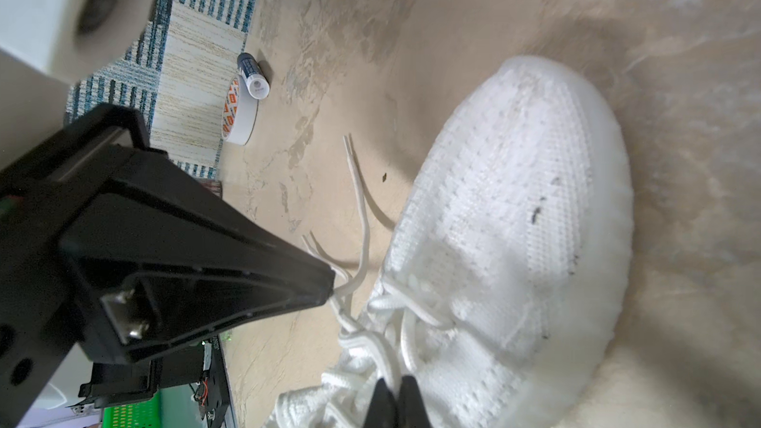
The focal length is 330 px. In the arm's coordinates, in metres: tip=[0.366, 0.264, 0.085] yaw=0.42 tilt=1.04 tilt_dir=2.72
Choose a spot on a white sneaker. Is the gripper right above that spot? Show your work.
White sneaker: pixel (492, 310)
Spot straight below the gripper: (468, 379)
Error right in the picture ~ 0.014 m
Error up in the picture ~ 0.023 m
Picture right, in the arm's axes = (cos(yaw), sin(yaw)) = (cos(0.42), sin(0.42)) = (0.913, 0.408)
Picture up, in the arm's axes = (-sin(yaw), cos(yaw)) = (-0.408, 0.913)
Move = error right * picture right + error up * picture up = 0.014 * (0.913, 0.408) + 0.023 * (-0.408, 0.913) = (0.003, 0.027) m
New position = tip + move = (0.366, 0.264) + (0.003, 0.027) = (0.369, 0.291) m
Distance to move = sqrt(0.003**2 + 0.027**2) = 0.027 m
Lined up (within 0.02 m)? 0.027 >= 0.02, so no
